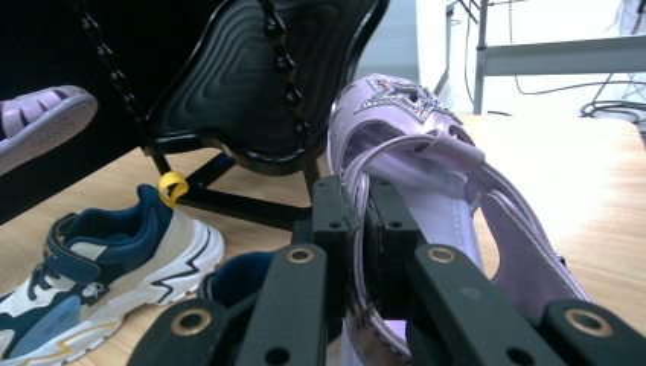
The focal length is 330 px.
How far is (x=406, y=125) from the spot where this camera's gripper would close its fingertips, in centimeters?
3.6

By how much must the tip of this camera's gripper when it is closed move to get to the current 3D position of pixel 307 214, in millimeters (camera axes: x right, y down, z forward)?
(-25, 29, 256)

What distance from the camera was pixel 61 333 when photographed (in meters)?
0.276

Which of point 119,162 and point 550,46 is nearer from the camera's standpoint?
point 119,162

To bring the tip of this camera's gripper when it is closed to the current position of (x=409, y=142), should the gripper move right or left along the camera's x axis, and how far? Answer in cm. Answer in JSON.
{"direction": "right", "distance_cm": 2.2}

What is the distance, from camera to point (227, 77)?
42.4cm

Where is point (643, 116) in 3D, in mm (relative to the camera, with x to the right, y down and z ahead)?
(1430, -292, 1466)

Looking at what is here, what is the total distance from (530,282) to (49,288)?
0.347 m

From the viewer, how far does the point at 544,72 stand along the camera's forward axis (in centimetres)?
150.5

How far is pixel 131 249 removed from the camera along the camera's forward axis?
0.917 feet

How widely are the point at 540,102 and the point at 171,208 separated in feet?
6.815

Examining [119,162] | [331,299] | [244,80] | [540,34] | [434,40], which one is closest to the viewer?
[331,299]

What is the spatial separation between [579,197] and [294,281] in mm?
373

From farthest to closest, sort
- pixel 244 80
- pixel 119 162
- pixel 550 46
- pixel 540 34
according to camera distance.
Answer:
pixel 540 34, pixel 550 46, pixel 119 162, pixel 244 80

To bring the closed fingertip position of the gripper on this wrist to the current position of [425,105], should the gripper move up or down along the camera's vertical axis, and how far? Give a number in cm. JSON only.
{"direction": "up", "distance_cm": 3.7}

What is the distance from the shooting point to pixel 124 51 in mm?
1221

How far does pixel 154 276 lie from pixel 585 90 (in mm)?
2286

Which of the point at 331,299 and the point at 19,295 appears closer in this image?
the point at 331,299

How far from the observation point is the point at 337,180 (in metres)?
0.106

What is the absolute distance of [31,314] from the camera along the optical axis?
0.271 m

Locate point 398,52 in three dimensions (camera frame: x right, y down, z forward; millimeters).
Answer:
(390, -662, 1687)

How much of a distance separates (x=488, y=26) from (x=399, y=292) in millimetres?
1783

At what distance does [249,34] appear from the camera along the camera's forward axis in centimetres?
45.3

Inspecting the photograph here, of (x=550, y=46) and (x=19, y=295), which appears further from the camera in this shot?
(x=550, y=46)

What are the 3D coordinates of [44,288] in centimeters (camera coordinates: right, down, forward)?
(-23.3, 9.0, 27.7)

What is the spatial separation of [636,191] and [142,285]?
1.567 feet

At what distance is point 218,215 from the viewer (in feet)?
1.389
